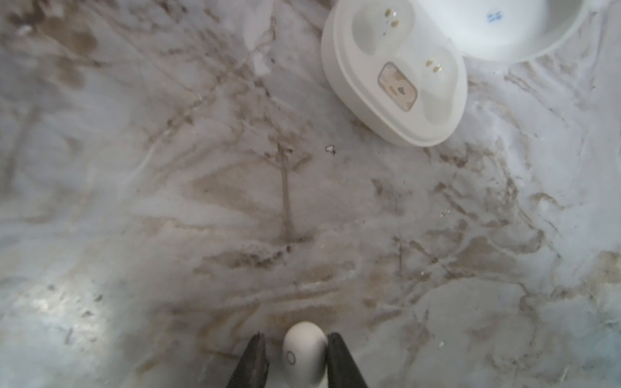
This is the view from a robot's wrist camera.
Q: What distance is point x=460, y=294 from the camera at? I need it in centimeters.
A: 13.5 centimeters
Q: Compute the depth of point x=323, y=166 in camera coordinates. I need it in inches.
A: 4.0 inches
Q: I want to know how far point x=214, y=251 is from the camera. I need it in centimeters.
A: 8.8 centimeters
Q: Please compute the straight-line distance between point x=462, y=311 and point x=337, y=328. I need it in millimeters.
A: 69 millimeters
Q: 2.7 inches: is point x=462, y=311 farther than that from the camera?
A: yes
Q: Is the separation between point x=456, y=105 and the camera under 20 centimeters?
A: yes
